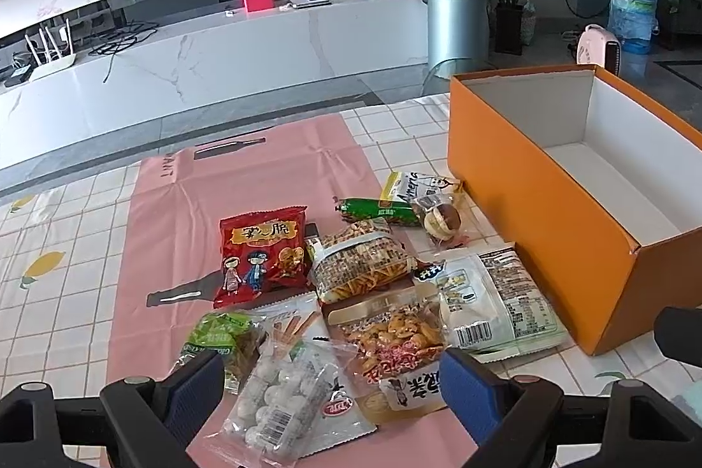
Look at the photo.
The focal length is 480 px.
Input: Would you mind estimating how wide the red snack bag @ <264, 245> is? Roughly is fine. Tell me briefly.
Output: It measures about 76 mm.
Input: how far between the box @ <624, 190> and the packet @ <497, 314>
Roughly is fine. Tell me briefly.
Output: roughly 287 mm
